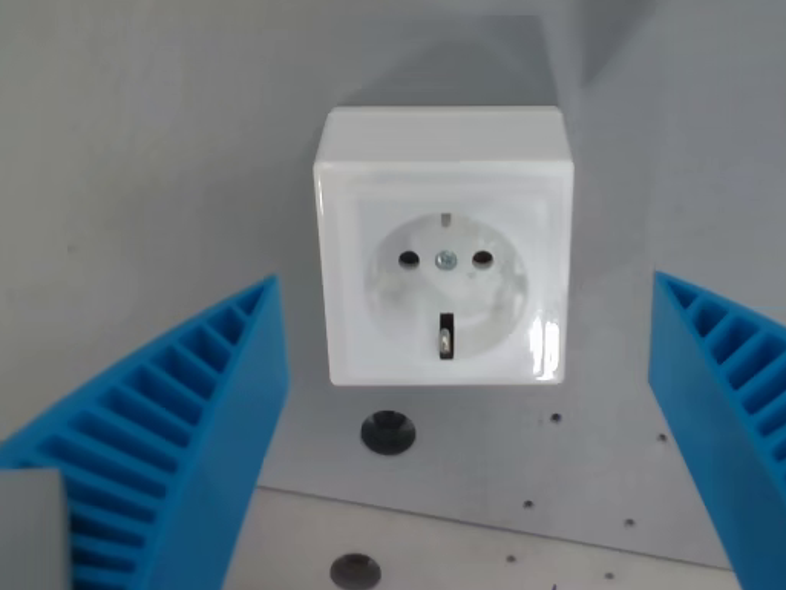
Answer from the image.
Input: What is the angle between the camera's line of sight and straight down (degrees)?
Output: about 28°
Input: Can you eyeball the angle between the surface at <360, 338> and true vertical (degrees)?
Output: about 77°
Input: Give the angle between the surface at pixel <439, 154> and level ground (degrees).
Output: about 88°
